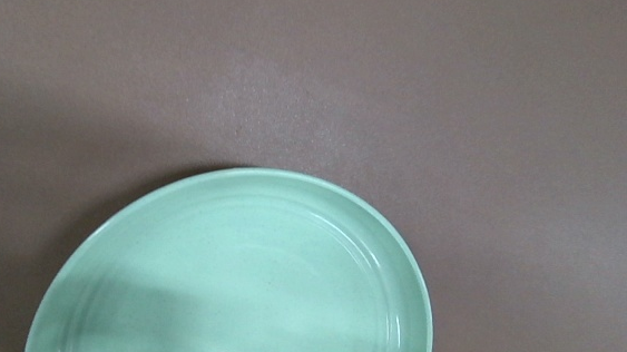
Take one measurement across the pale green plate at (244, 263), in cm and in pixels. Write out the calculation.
True size ≈ 18.1 cm
Edge pixels: (38, 312), (426, 293)
Size in pixels = √((426 − 38)² + (312 − 293)²) = 388 px
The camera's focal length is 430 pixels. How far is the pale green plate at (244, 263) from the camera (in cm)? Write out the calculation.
Depth = focal length × true size ÷ size in pixels = 430 × 18.1 ÷ 388 = 20.1 cm
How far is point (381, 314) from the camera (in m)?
0.241
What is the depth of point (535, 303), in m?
0.278
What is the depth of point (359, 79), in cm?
22.0
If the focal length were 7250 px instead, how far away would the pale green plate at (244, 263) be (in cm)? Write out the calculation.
Depth = focal length × true size ÷ size in pixels = 7250 × 18.1 ÷ 388 = 338.2 cm
